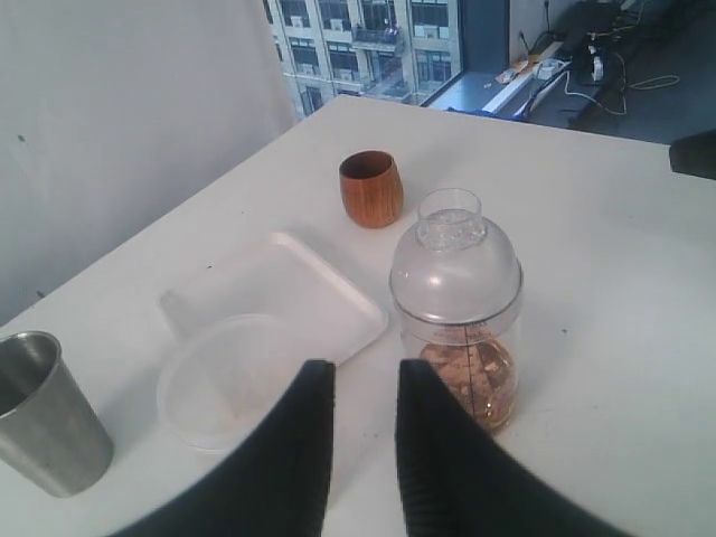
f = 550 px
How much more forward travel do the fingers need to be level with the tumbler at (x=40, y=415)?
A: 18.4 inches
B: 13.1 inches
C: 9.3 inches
C
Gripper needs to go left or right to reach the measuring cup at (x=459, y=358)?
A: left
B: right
B
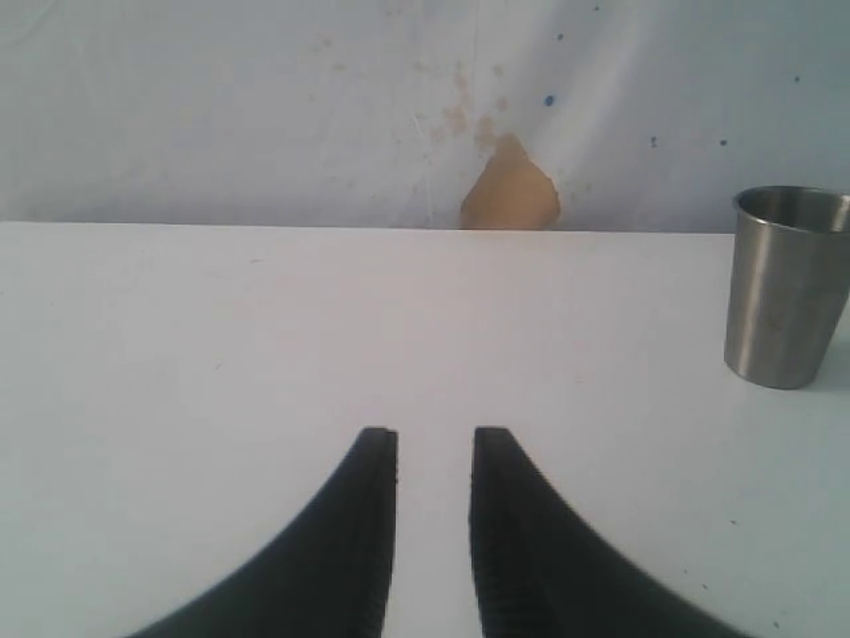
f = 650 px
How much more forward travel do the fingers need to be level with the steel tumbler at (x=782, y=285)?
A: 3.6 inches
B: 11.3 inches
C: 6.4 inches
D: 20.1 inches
B
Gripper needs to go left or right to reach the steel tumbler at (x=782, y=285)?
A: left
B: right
B
